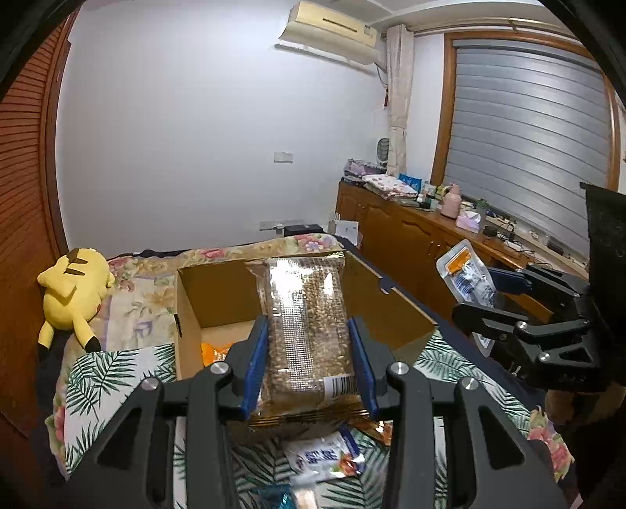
[request] Tell me how far into the scene the surface at (379, 86) sits, measured from the camera. Measure in meters. Use a full sentence.
[reply] The image puts the surface at (379, 86) at a depth of 1.91 m.
[request] How far apart are the surface at (221, 200) and the open cardboard box at (395, 317) in real space, point to point, in meters? Use a full sentence.
[reply] The distance from the surface at (221, 200) to the open cardboard box at (395, 317) is 1.80 m.
[request] Range to the open cardboard box at (395, 317), in meters? Use a full sentence.
[reply] The depth at the open cardboard box at (395, 317) is 0.35 m.
[request] Give me the range from the camera to the surface at (509, 214). Measure in meters. Use a full sentence.
[reply] From the look of it, the surface at (509, 214) is 1.26 m from the camera.
[request] Quick one: the surface at (294, 231) or the surface at (221, 200), which is farther out from the camera? Use a full sentence.
[reply] In this photo, of the surface at (221, 200) and the surface at (294, 231), the more distant one is the surface at (294, 231).
[request] closest to cam between the surface at (176, 212) and the surface at (500, 199)? Use a full sentence.
[reply] In the depth comparison of the surface at (176, 212) and the surface at (500, 199), the closer one is the surface at (500, 199).
